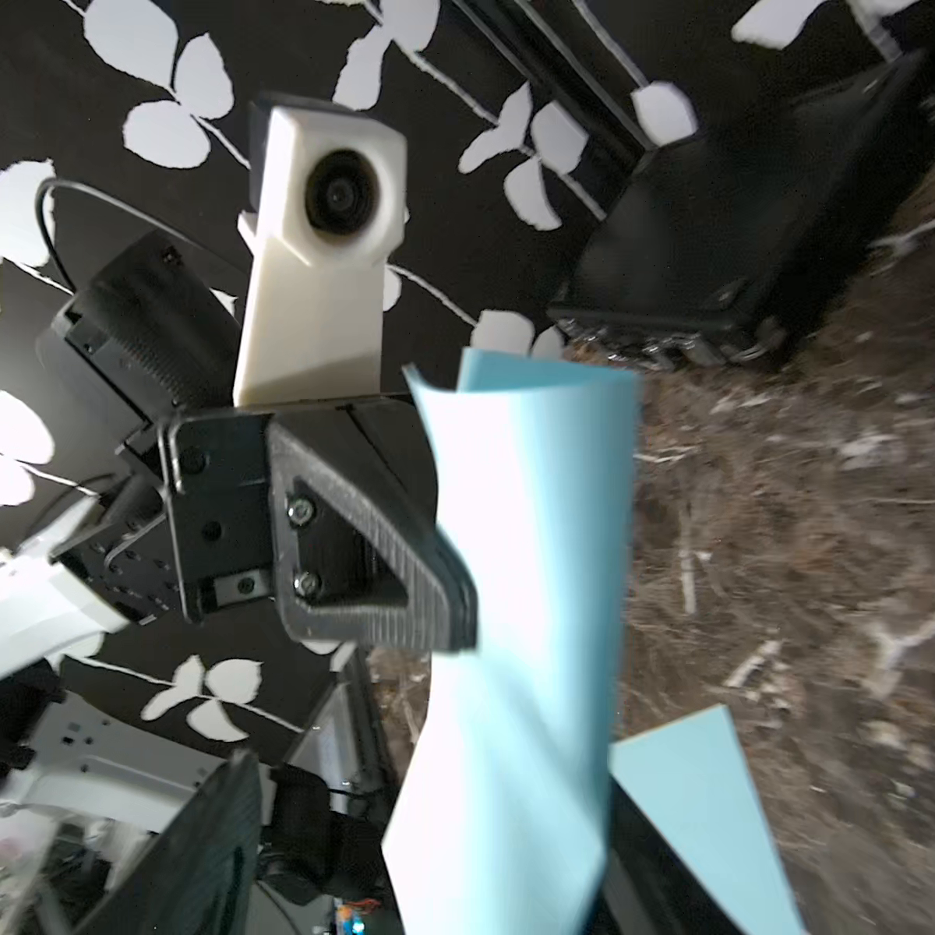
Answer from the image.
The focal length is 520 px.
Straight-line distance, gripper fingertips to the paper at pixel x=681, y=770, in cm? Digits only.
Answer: 31.6
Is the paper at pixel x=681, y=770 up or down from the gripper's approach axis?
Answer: down
